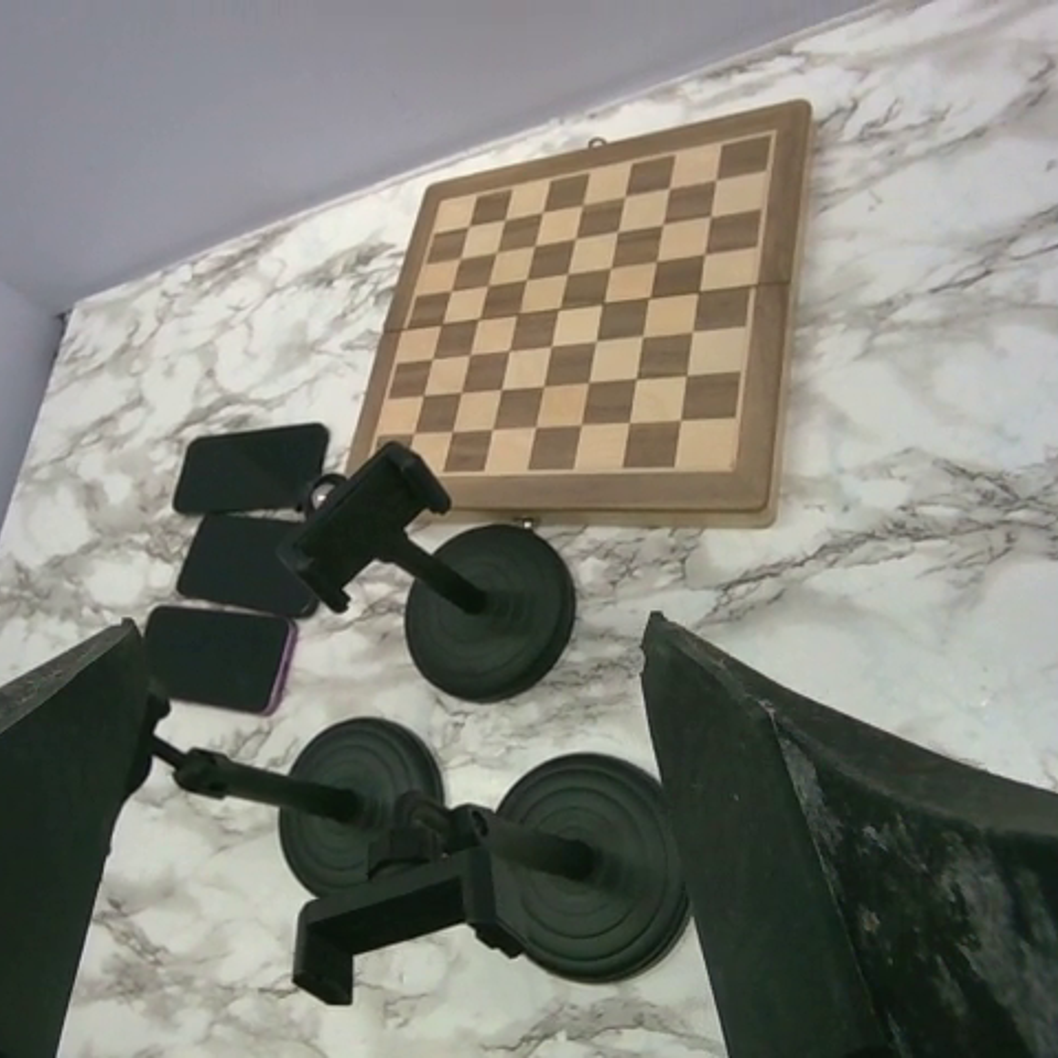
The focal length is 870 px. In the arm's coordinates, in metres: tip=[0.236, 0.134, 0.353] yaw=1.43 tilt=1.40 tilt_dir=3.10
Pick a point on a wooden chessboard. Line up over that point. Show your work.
Wooden chessboard: pixel (580, 364)
Spot straight below the gripper: (776, 874)
Error right in the image ≈ -0.053 m
Error up in the image ≈ 0.306 m
Image right, in the arm's axes = (cos(yaw), sin(yaw)) = (cos(1.43), sin(1.43)) = (0.140, 0.990)
Image up, in the arm's axes = (-sin(yaw), cos(yaw)) = (-0.990, 0.140)
Move = error right · image right + error up · image up = -0.053 · (0.140, 0.990) + 0.306 · (-0.990, 0.140) = (-0.310, -0.010) m
Target = tip + move = (0.236, 0.134) + (-0.310, -0.010) = (-0.074, 0.124) m
Length of the move = √((-0.310)² + (-0.010)²) = 0.310 m
Lined up before moving (within 0.02 m)? 0.310 ≥ 0.02, so no
